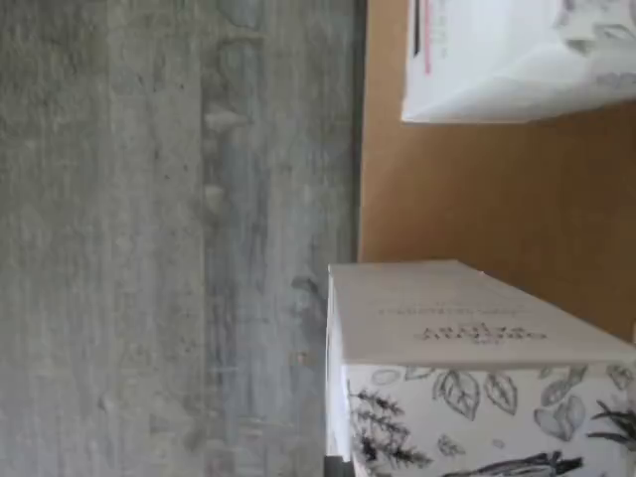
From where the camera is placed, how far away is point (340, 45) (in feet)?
1.23

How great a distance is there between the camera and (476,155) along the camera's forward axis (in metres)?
0.32

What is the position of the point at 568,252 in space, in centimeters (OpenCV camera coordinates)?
(13.0, 0.2, 32.3)

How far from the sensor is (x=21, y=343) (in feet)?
1.24

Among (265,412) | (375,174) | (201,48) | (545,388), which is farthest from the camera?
(265,412)

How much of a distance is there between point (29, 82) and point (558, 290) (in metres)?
0.33

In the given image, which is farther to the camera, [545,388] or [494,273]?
[494,273]

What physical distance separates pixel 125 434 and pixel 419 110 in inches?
10.99

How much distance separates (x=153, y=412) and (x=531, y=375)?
0.32 m

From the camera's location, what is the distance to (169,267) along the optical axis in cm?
38.1

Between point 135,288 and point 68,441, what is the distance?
0.11m

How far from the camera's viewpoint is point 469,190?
31.7cm

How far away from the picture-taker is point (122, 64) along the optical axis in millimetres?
363

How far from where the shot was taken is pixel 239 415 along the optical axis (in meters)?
0.40

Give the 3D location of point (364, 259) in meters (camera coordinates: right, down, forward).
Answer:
(0.020, 0.006, 0.322)

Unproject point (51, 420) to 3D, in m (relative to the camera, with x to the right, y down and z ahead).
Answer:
(-0.177, 0.110, 0.387)

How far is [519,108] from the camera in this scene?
0.23 m

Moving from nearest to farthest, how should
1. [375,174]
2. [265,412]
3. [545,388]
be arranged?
[545,388]
[375,174]
[265,412]

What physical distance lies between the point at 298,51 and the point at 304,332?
179mm

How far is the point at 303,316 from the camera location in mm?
394

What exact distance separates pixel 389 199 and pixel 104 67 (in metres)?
0.19

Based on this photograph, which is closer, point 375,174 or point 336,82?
point 375,174

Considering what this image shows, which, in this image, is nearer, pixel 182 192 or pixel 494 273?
pixel 494 273
